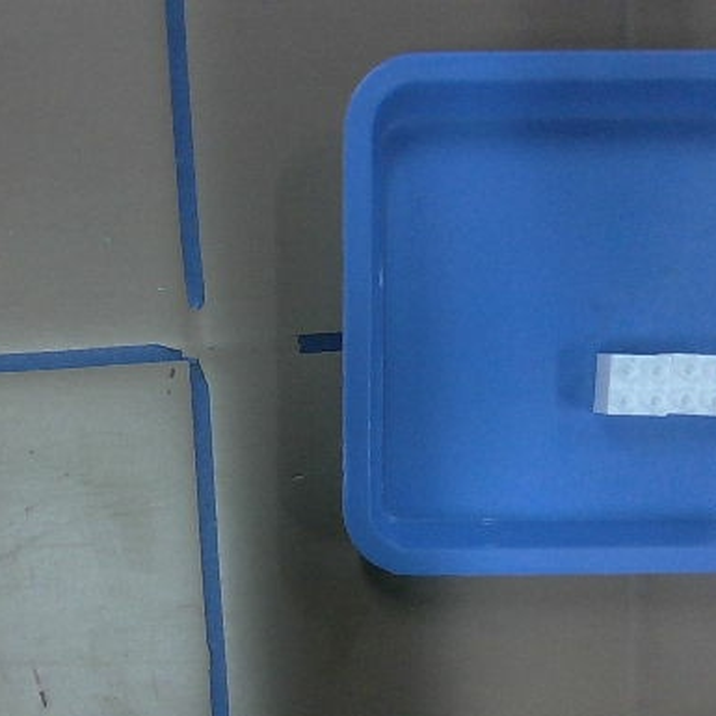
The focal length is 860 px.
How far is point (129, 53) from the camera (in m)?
0.458
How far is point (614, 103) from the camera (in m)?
0.449
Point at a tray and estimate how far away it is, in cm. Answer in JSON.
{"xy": [556, 209], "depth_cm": 46.3}
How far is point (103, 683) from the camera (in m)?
0.498
